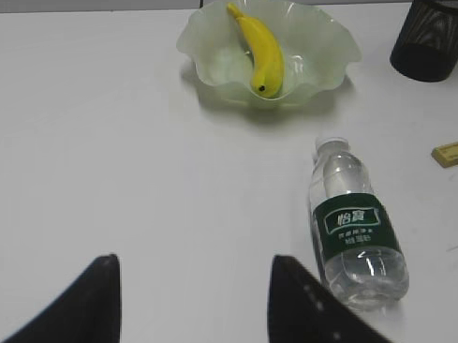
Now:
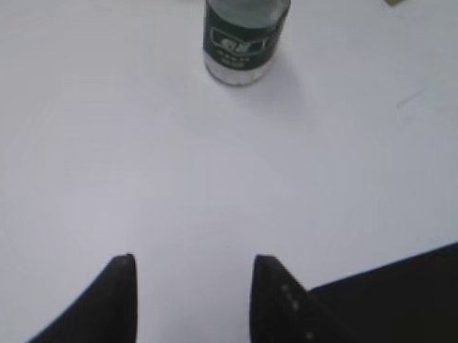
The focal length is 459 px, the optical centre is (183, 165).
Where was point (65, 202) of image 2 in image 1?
[135, 283]
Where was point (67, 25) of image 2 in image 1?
[162, 142]
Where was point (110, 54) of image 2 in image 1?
[193, 168]
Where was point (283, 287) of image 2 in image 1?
on the gripper
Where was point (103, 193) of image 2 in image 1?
[170, 281]
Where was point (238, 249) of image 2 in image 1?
out of view
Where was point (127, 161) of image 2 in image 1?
[195, 257]
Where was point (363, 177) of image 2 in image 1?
[417, 312]
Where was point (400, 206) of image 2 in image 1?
out of view
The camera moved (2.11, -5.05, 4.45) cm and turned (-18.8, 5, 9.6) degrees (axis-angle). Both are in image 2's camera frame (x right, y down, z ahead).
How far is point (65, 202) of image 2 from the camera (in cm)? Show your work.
In image 1: (135, 283)
Lens distortion: small
With the camera's turn undone = (135, 283) rotated by (18.8, -5, -9.6) degrees = (104, 140)
Disparity in y = 140 - 202 = -62 px
Pixels from centre = 140 - 165 = -25 px
Depth = (focal length * move down - pixels from centre * move ahead) / disparity = (459 * (-5.05) - (-25) * 4.45) / (-62) = (-2317.95 - (-111.25)) / (-62) = -2206.7 / (-62) = 35.6 cm
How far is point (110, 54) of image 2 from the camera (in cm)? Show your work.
In image 1: (193, 168)
Lens distortion: small
With the camera's turn undone = (193, 168) rotated by (18.8, -5, -9.6) degrees = (139, 14)
Disparity in y = 14 - 54 = -40 px
Pixels from centre = 14 - 165 = -151 px
Depth = (focal length * move down - pixels from centre * move ahead) / disparity = (459 * (-5.05) - (-151) * 4.45) / (-40) = (-2317.95 - (-671.95)) / (-40) = -1646 / (-40) = 41.1 cm
